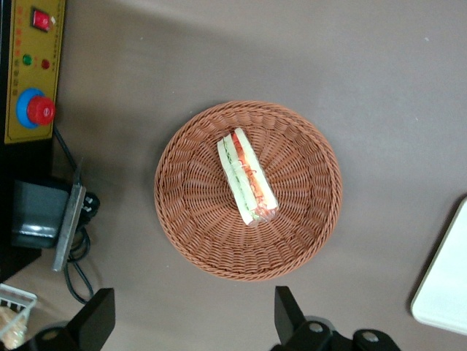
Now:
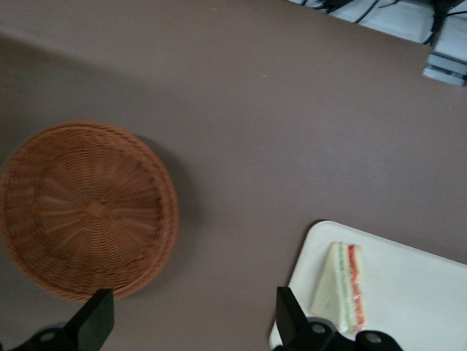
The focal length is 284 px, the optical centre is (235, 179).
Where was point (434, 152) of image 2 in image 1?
out of view
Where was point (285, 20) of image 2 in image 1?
out of view
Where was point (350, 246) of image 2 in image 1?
out of view
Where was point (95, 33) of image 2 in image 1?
out of view
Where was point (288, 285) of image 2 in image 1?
[433, 257]
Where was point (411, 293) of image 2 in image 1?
out of view
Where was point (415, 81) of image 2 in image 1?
out of view
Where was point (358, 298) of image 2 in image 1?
out of view
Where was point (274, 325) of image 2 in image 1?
[417, 295]
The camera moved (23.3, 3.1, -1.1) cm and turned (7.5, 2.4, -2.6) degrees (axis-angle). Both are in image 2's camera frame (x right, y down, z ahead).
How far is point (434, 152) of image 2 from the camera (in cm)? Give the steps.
Same point in image 1: out of view, so can't triangulate
Estimated depth ≈ 48.9 cm
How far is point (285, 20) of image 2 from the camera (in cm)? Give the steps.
Same point in image 1: out of view, so can't triangulate
Estimated depth ≈ 47.0 cm
